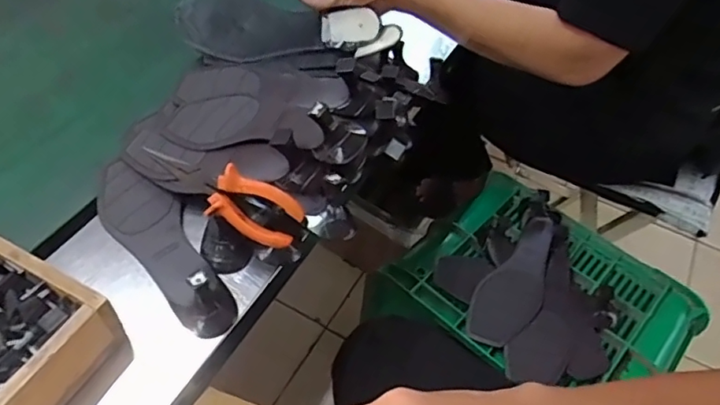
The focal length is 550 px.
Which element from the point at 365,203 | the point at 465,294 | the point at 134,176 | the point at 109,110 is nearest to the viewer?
the point at 134,176

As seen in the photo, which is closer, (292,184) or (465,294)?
(292,184)

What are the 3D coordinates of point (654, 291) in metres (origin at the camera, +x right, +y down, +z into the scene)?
(0.441, 0.134, 0.829)

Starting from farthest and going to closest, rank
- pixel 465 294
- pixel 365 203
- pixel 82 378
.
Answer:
pixel 365 203 → pixel 465 294 → pixel 82 378

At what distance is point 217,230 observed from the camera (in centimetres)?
53.2

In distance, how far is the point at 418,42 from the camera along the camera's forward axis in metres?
0.819

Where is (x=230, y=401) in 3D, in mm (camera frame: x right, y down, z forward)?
(-101, 154, 430)

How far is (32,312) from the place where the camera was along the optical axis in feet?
1.468

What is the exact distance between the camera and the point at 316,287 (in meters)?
1.435

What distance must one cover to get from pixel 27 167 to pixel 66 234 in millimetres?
111

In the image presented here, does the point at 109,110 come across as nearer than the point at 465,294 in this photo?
Yes

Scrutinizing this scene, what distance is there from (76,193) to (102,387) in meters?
0.230

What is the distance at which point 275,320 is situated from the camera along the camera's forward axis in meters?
1.344

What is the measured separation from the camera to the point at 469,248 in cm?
84.5

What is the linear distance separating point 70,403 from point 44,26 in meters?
0.626

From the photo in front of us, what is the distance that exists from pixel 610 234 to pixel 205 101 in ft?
2.716

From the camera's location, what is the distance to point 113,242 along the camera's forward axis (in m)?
0.544

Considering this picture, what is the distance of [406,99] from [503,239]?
12.27 inches

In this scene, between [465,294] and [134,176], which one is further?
[465,294]

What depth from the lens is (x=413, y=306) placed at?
2.532 feet

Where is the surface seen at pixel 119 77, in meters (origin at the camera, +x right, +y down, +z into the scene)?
(-0.303, -0.157, 0.698)

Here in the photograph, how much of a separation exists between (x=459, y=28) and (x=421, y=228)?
0.674 meters

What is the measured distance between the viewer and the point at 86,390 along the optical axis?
449 mm
